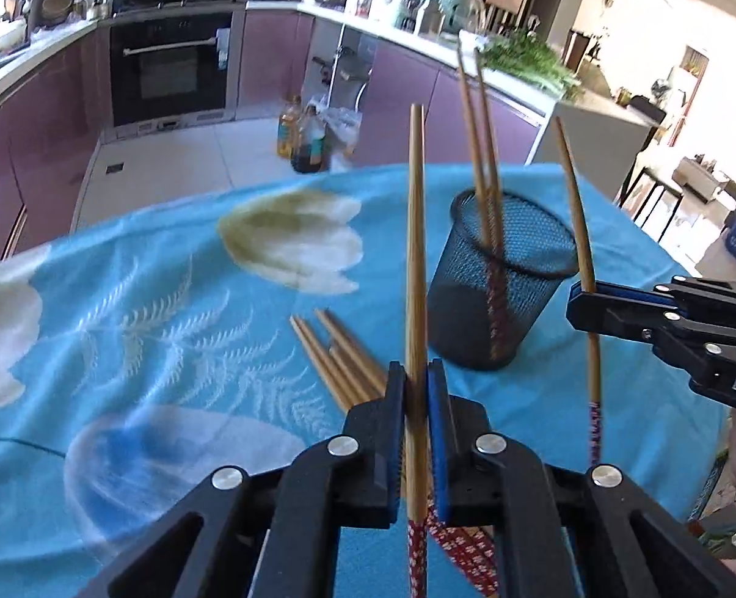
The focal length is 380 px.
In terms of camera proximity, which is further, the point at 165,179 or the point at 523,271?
the point at 165,179

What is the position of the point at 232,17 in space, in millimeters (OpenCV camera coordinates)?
(-841, -1575, 1609)

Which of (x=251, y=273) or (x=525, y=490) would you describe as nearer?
(x=525, y=490)

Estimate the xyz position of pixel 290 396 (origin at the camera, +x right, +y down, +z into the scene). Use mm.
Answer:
(-47, 59, 219)

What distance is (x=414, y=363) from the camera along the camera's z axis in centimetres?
11.6

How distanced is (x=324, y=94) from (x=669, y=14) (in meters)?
5.478

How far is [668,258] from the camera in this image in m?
0.417

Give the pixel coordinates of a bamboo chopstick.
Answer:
(417,248)

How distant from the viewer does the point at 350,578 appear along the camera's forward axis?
0.491 ft

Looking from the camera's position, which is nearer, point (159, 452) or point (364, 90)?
point (159, 452)

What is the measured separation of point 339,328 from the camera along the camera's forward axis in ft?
0.851

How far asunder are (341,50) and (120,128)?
143.8 cm

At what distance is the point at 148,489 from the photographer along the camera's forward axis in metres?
0.159

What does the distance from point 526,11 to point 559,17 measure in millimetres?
518

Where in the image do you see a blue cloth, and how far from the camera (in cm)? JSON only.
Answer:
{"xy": [135, 309], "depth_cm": 22.8}

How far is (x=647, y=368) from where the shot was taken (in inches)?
10.71

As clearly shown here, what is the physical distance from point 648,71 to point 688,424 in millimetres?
6161

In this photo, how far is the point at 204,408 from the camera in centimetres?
20.1

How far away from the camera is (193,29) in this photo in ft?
5.094

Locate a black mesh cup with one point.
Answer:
(504, 279)
